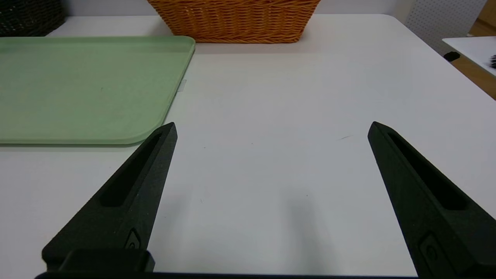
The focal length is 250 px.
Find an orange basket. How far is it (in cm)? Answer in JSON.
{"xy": [254, 21], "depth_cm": 41.3}
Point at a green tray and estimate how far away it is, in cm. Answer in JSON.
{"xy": [88, 87], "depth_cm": 33.9}
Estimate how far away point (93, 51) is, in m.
0.43
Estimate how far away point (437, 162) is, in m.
0.24
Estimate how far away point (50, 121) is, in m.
0.29
